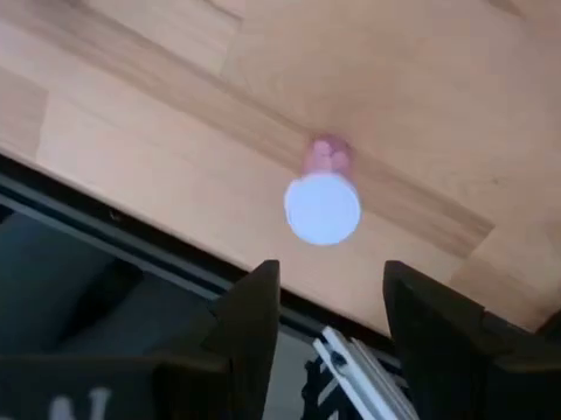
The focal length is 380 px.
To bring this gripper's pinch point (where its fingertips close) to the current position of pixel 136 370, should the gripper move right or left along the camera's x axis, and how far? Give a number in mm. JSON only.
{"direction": "left", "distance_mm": 30}

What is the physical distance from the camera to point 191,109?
0.615 feet

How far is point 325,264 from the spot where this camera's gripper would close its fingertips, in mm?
110

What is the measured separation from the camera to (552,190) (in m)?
0.179

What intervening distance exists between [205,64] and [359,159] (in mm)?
86

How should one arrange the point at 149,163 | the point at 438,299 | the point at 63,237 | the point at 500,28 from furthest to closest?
the point at 63,237 → the point at 149,163 → the point at 500,28 → the point at 438,299

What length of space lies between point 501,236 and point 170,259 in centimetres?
18.6

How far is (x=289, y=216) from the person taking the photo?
13.4 cm

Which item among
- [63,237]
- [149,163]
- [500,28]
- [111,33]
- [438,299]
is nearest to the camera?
[438,299]

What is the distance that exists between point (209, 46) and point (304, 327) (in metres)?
0.167

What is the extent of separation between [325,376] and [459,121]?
0.343m

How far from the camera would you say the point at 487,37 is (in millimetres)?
155

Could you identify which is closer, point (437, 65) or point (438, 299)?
point (438, 299)

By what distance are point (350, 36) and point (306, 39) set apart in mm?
19

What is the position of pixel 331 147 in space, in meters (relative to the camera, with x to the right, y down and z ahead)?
(0.025, -0.030, 0.181)

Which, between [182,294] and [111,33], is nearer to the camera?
[111,33]

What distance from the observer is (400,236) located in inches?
7.96

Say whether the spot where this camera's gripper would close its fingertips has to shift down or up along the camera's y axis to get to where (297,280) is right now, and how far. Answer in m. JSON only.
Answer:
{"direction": "down", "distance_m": 0.024}

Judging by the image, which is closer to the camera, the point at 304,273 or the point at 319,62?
the point at 319,62

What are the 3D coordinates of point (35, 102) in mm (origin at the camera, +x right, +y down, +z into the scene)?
(-125, -55, 198)

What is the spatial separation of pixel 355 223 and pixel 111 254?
0.544 ft

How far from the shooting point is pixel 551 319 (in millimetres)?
208

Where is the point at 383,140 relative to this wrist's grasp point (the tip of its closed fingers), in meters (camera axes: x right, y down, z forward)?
(0.034, -0.052, 0.072)

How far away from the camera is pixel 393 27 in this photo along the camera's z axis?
0.158m

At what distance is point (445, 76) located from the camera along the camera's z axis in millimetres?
164

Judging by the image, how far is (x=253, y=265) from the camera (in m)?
0.225

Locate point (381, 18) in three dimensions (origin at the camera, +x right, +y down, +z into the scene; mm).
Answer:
(43, -82, 157)
